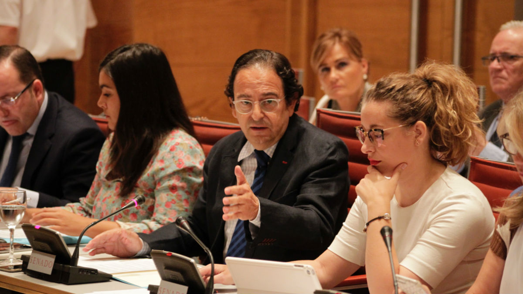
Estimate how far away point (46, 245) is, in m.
5.56
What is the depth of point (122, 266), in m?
5.65
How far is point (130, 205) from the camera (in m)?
5.60
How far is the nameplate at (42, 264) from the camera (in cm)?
555.9
